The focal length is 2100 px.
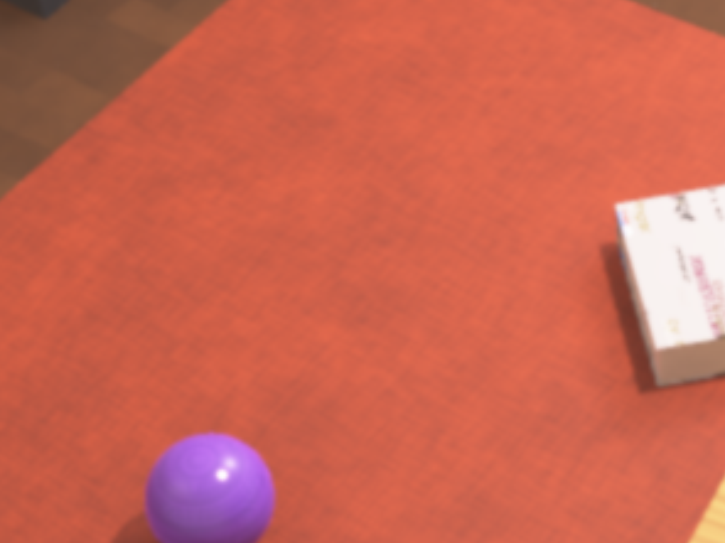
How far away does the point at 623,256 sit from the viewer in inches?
52.58

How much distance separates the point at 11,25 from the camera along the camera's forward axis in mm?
2579

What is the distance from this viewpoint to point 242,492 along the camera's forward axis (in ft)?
3.847

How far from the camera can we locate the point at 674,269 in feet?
4.188

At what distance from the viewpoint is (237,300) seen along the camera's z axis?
1.355 m

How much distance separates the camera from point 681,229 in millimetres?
1298

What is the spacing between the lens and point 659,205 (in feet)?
4.312

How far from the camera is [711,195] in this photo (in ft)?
4.312

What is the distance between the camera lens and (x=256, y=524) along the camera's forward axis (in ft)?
3.878
